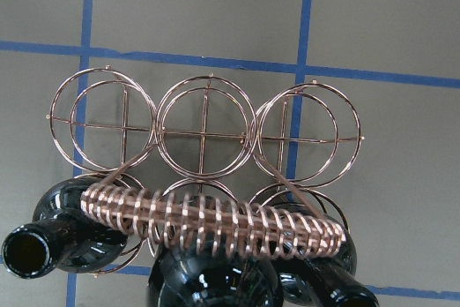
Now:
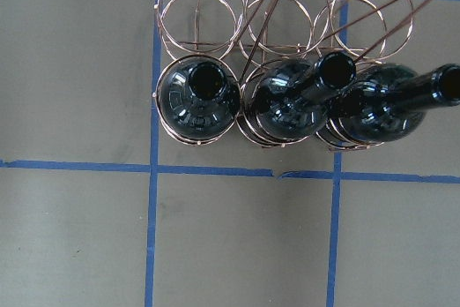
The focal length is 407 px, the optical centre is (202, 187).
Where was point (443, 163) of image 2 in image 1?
[404, 274]
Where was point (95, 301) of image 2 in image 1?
out of view
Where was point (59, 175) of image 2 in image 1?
out of view
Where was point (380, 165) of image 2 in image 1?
hidden
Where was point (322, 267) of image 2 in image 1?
out of view
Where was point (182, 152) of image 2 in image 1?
hidden
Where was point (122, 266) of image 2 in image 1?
out of view
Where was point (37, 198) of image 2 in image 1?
out of view
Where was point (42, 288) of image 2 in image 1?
out of view
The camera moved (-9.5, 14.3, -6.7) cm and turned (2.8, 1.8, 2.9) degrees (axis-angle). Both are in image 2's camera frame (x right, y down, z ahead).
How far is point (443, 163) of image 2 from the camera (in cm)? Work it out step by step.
Same point in image 1: (404, 274)
Lens distortion: small
Without the rotation = (404, 274) rotated by (-2.8, -1.8, -2.9) degrees = (395, 284)
Disparity in y = 284 - 163 = 121 px
Pixels from centre = 284 - 187 = 97 px
Depth = (focal length * move down - pixels from centre * move ahead) / disparity = (407 * 14.3 - 97 * (-6.7)) / 121 = (5820.1 - (-649.9)) / 121 = 6470 / 121 = 53.5 cm
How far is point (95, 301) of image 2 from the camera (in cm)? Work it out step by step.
Same point in image 1: out of view, so can't triangulate
Depth by eye ≈ 52.7 cm
